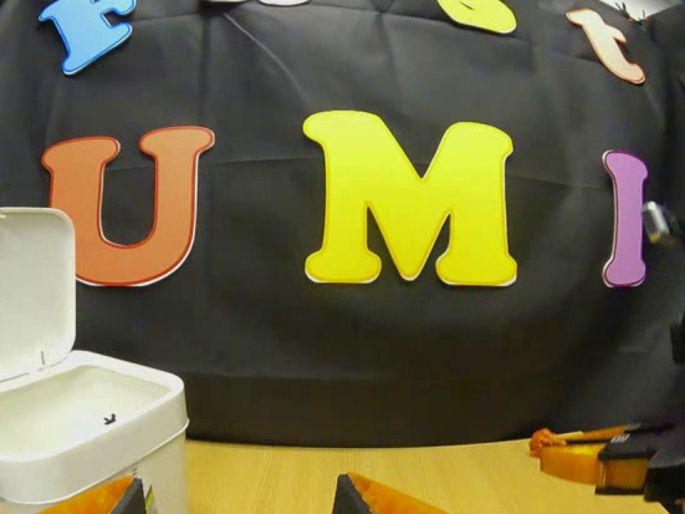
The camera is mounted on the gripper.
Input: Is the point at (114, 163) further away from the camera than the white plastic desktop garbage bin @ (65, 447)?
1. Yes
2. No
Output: 1. Yes
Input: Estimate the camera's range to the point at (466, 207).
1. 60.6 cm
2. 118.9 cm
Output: 1. 60.6 cm
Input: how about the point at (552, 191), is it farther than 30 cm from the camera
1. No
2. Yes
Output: 2. Yes
